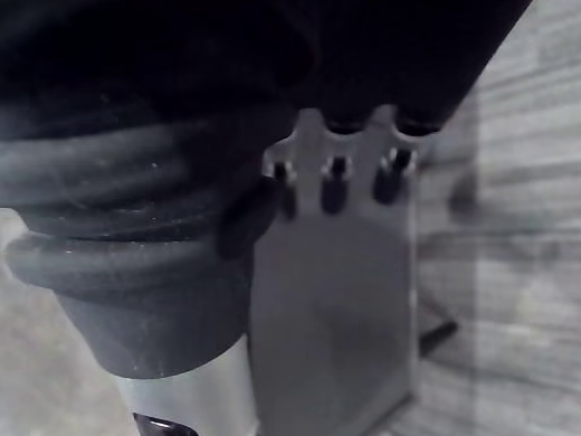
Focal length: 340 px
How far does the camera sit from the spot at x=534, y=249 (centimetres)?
49.7 centimetres.
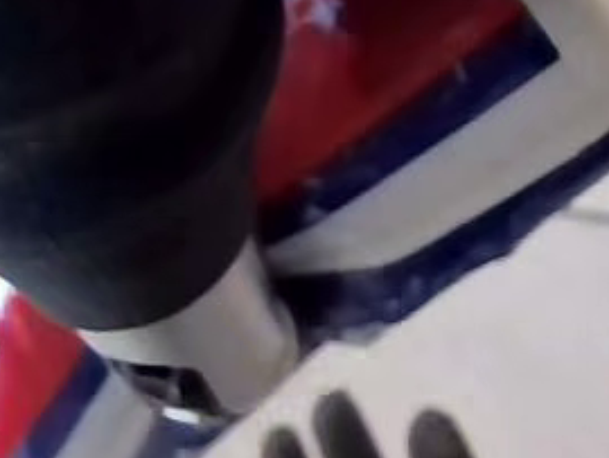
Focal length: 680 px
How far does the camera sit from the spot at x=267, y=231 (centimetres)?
9.3 centimetres.
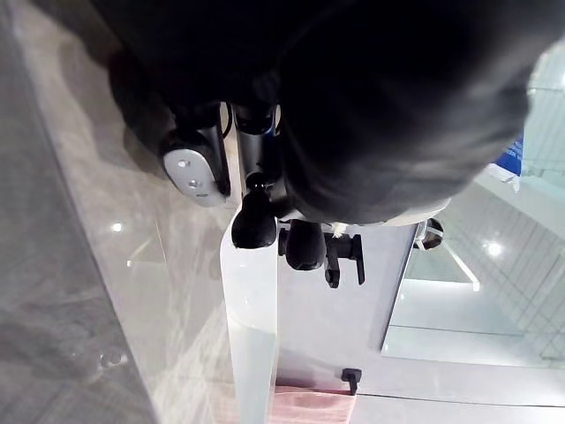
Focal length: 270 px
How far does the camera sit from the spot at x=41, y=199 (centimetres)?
7.4 centimetres.
